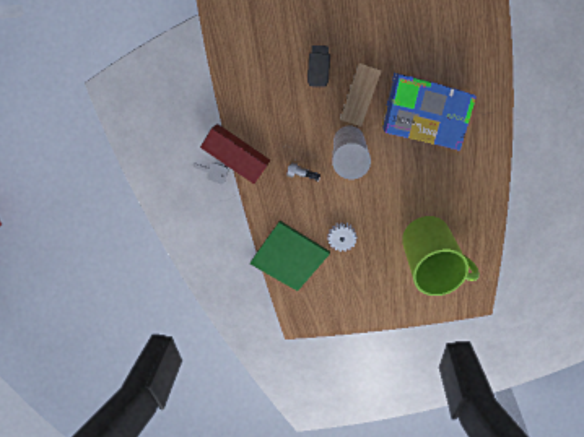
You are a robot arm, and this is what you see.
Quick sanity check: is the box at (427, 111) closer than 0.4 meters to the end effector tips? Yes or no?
Yes.
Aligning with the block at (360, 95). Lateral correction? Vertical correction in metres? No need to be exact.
0.04 meters right; 0.04 meters up.
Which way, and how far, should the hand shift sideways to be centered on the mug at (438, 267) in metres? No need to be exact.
0.15 meters right.
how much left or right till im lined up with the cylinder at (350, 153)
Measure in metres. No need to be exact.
0.02 meters right.
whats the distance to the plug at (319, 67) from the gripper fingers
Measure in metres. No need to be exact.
0.33 meters.
